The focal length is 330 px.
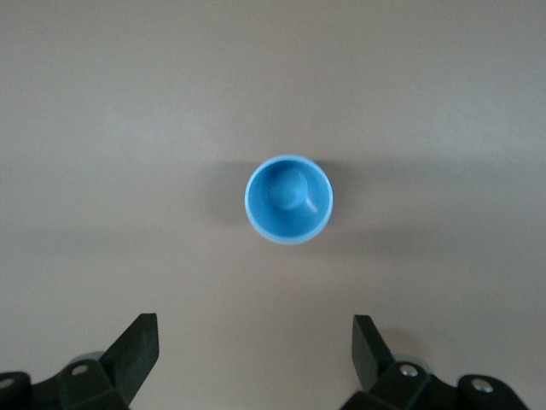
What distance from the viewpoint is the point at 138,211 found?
16.48 inches

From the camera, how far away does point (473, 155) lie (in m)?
0.405

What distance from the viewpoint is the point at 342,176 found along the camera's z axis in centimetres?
41.0

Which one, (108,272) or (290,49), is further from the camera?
(108,272)

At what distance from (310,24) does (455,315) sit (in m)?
0.414

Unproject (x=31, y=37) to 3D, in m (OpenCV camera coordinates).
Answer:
(-0.285, -0.200, 0.384)

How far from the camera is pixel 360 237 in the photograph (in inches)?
16.66

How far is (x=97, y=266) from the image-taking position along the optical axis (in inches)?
16.99

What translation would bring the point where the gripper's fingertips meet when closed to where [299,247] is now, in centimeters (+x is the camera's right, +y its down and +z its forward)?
(4.0, -1.3, 26.2)

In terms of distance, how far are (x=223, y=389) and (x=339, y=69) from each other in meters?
0.448

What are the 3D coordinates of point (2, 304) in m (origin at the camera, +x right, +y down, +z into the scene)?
(-0.368, 0.129, 0.441)

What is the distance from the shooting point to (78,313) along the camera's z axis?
44.3cm

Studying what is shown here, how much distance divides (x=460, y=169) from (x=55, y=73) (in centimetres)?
50.5

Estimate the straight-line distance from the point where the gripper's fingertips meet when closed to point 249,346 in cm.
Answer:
31.3

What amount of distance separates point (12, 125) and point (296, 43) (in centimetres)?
35.9

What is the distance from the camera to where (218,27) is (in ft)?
1.251

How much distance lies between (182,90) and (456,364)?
511mm

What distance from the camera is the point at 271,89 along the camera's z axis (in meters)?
0.393

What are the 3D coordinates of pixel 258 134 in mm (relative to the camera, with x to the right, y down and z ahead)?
(-21, -90, 402)

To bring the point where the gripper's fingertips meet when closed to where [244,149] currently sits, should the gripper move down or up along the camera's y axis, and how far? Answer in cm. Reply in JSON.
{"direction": "up", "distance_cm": 13.5}

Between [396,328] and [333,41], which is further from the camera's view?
[396,328]

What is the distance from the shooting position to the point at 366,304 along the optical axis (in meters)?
0.439

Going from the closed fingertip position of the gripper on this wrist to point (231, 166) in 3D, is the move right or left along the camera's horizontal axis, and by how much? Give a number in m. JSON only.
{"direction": "left", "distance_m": 0.044}

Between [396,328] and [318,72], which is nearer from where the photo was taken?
[318,72]

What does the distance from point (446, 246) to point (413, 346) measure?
14.5cm
